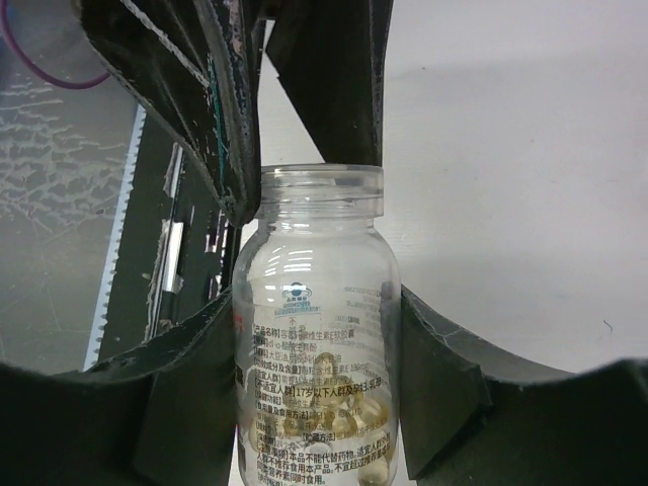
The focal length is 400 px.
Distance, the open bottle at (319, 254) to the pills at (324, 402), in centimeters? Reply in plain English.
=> Measured in 3D, the distance from the open bottle at (319, 254) to the pills at (324, 402) is 3.6 cm.
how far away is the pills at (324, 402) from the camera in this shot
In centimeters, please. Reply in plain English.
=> The pills at (324, 402) appears at a camera distance of 9.7 cm.
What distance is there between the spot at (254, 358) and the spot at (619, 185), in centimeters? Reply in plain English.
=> Straight-line distance, the spot at (254, 358) to the spot at (619, 185): 35.6 cm.
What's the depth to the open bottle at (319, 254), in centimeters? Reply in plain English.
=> From the viewpoint of this photo, the open bottle at (319, 254) is 9.9 cm away.
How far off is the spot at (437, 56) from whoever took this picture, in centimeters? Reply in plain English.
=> The spot at (437, 56) is at a depth of 39.7 cm.
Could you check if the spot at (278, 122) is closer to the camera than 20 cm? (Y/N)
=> N.
